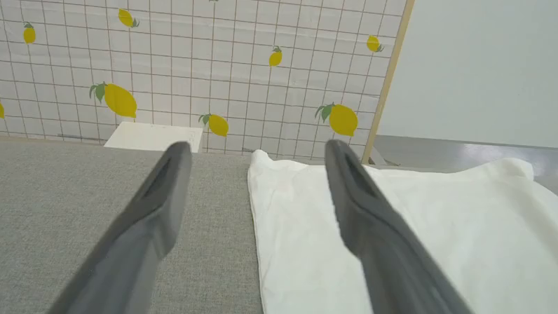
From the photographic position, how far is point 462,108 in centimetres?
115.0

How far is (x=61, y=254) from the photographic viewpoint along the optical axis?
252mm

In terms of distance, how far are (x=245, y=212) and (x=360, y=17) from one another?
26.02 inches

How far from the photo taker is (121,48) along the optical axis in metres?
0.789

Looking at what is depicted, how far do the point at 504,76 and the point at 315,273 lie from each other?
43.85 inches

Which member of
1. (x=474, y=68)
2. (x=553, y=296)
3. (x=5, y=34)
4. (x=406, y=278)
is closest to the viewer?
(x=406, y=278)

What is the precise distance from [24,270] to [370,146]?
89.2cm

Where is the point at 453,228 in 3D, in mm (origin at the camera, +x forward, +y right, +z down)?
(352, 165, 68)

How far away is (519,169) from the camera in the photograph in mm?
437

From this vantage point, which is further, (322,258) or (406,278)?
(322,258)

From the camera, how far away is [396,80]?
1.070 metres

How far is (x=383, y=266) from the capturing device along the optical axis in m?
0.091

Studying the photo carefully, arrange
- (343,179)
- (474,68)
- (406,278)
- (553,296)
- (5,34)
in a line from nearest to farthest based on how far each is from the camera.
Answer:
(406,278), (343,179), (553,296), (5,34), (474,68)

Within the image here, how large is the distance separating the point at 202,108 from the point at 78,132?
1.163 feet

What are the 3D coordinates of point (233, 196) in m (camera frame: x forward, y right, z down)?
(0.348, -0.047, 0.039)

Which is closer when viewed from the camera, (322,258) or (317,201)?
(322,258)

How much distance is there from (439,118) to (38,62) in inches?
46.53

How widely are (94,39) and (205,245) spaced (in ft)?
2.350

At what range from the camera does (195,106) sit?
2.925ft

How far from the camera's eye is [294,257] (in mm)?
283

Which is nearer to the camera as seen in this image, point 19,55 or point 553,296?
point 553,296

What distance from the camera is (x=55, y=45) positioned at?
76.7 centimetres

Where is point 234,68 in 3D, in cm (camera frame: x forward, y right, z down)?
(84.8, -11.3, -22.4)
